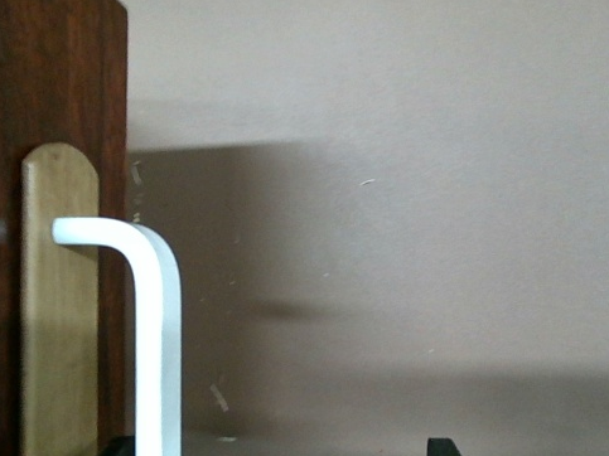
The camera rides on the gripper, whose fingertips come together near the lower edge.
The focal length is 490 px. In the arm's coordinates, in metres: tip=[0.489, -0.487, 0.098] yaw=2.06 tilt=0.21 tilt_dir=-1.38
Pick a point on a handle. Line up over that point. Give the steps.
Handle: pixel (154, 373)
Spot straight below the gripper: (334, 372)
Gap right in the picture ≈ -0.025 m
Gap up in the picture ≈ 0.034 m
Picture right, in the arm's axes = (cos(yaw), sin(yaw)) = (cos(2.06), sin(2.06)) = (-0.470, 0.883)
Picture up, in the arm's axes = (-sin(yaw), cos(yaw)) = (-0.883, -0.470)
Move = gap right * picture right + gap up * picture up = -0.025 * (-0.470, 0.883) + 0.034 * (-0.883, -0.470) = (-0.018, -0.038) m
New position = tip + move = (0.489, -0.487) + (-0.018, -0.038) = (0.471, -0.525) m
Length of the move = sqrt((-0.018)^2 + (-0.038)^2) = 0.042 m
Already lined up (within 0.02 m)? 0.042 >= 0.02, so no
